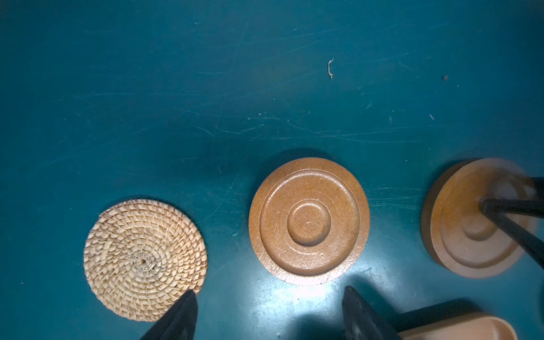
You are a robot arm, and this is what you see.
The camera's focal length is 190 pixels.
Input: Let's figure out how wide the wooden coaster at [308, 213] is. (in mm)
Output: Something like 109 mm.
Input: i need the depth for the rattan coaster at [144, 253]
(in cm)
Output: It's roughly 17.1 cm from the lens.
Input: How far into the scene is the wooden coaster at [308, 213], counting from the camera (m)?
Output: Maybe 0.174 m.
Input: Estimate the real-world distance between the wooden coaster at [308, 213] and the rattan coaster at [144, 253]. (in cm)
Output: It comes to 15.2 cm.
